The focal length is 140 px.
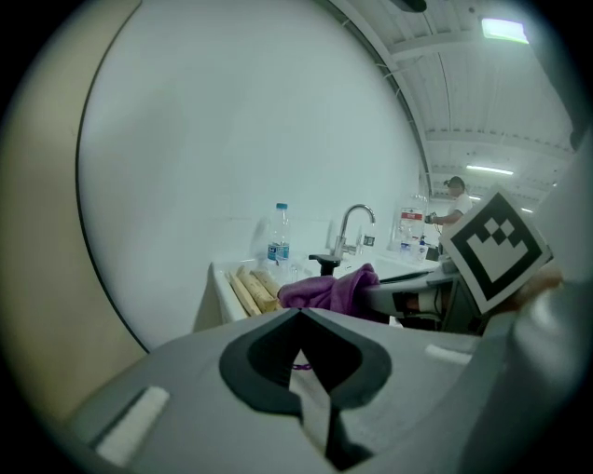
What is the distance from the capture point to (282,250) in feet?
1.27

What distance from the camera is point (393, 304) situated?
0.386 ft

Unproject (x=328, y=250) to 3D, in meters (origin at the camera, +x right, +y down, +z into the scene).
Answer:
(0.153, 0.062, 0.659)

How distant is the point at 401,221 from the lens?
1.19 m

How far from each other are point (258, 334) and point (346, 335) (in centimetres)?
4.7

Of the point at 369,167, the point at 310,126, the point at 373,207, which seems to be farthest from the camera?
the point at 373,207

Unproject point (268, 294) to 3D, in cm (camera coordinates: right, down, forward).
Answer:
(-5.8, 11.8, 27.2)

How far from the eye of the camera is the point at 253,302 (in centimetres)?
23.8

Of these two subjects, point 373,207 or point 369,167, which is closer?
point 369,167

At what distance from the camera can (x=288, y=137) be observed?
43.3cm

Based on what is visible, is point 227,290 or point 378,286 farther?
point 227,290

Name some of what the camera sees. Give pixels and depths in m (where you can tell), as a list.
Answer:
- dispenser (327, 263): 0.197 m
- cloth (331, 290)

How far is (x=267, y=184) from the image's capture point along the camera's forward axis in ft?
1.40

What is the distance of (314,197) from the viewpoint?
0.56m

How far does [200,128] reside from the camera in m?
0.27

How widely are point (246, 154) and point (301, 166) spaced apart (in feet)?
0.68

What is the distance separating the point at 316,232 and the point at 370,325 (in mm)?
533

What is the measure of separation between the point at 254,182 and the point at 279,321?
401 mm
